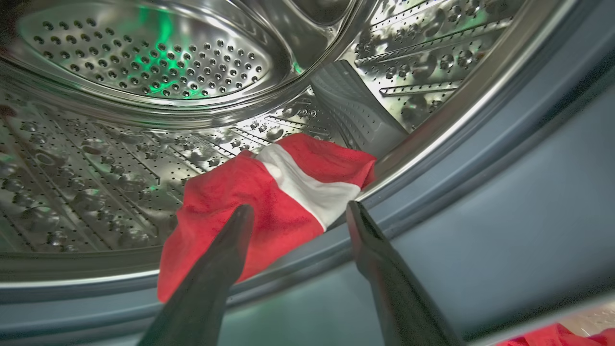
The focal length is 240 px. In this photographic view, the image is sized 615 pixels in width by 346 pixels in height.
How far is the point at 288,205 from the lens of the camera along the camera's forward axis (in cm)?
12.1

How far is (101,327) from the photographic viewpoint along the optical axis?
117mm

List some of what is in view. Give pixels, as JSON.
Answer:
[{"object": "grey gasket", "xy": [481, 216]}, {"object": "steel drum", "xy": [143, 62]}]
